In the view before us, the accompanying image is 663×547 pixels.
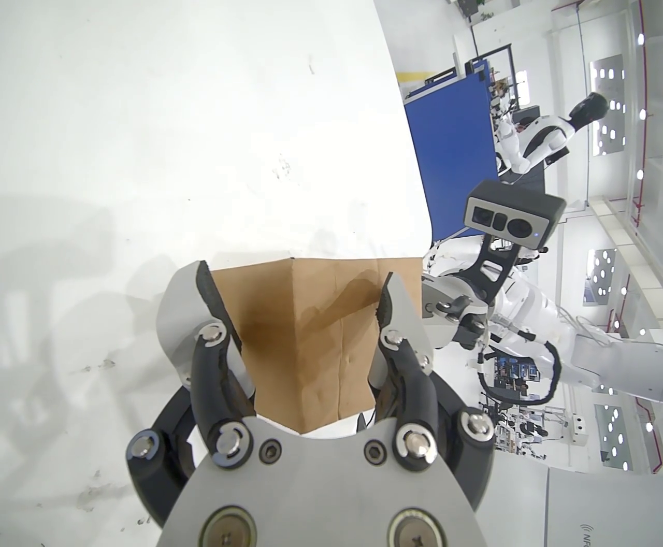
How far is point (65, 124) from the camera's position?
109 millimetres

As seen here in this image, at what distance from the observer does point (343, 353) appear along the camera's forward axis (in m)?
0.130

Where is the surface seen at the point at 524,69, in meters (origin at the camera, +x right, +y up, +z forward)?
(4.232, 4.424, 4.700)

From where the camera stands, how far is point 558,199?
0.571ft

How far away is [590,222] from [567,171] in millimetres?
1329

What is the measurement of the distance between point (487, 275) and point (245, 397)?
0.267m

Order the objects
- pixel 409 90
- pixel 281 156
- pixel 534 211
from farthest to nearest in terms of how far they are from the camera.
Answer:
pixel 409 90 > pixel 281 156 > pixel 534 211

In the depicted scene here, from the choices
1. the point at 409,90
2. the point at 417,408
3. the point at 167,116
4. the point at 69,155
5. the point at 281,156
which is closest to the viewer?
the point at 417,408

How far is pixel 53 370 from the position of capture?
10.3cm

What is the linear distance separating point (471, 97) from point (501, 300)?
0.914m

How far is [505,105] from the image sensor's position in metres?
1.660

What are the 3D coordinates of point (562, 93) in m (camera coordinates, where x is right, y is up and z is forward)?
(5.008, 3.909, 4.628)

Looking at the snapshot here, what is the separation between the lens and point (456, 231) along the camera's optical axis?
3.618 feet

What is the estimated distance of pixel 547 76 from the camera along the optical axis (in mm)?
4643

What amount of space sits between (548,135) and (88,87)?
99.71 inches

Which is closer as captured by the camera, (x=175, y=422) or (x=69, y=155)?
(x=175, y=422)

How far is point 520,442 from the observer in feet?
18.696

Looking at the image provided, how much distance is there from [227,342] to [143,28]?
19.8cm

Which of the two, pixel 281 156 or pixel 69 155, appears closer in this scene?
pixel 69 155

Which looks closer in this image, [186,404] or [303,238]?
[186,404]

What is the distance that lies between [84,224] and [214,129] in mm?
106

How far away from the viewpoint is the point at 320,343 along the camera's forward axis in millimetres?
121

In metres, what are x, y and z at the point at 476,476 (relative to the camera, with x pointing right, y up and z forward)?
(0.040, -0.051, 0.061)
